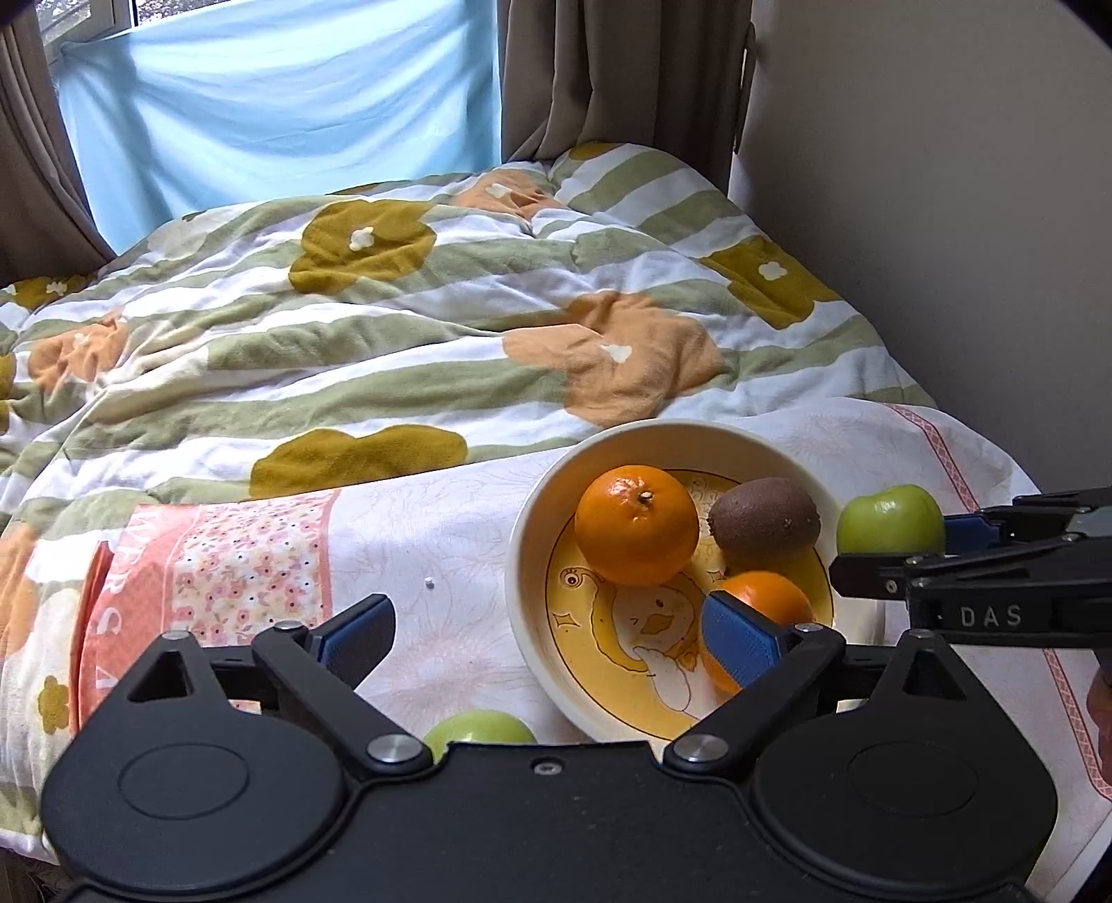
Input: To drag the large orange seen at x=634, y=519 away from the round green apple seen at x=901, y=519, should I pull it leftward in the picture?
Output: yes
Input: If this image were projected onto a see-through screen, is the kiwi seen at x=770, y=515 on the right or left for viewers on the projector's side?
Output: right
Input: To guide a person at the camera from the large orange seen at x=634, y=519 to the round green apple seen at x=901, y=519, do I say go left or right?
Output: right
